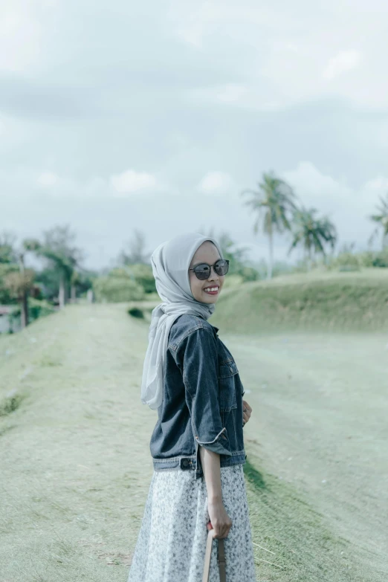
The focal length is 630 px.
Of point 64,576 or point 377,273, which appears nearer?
point 64,576

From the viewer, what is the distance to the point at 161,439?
8.26 ft

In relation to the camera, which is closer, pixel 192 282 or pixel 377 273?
pixel 192 282

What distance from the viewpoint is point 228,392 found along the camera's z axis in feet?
7.92

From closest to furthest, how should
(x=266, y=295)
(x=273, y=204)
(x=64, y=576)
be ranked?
(x=64, y=576)
(x=266, y=295)
(x=273, y=204)

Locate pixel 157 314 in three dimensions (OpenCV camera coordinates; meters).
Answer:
(-0.16, 0.10, 2.65)

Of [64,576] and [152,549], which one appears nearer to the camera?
[152,549]

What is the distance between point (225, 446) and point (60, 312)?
71.4 feet

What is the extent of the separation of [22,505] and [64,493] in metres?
0.35

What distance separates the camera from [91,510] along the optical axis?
443 centimetres

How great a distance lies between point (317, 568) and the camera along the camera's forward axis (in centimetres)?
398

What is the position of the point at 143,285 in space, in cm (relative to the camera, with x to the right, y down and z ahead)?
(-406, -48, 5078)

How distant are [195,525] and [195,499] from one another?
97 mm

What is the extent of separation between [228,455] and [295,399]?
30.3 ft

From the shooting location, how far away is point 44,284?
6781 cm

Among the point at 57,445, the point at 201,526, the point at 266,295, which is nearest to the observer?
the point at 201,526

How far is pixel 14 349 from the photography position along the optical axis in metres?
15.2

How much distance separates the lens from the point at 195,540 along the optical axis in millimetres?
2352

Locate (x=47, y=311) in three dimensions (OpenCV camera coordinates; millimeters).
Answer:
(-11544, 1637, 49375)

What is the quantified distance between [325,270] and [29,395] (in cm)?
3773

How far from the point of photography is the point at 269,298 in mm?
29625

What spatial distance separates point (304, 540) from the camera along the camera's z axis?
14.6ft

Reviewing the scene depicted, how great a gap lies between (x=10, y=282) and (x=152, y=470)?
38841 mm
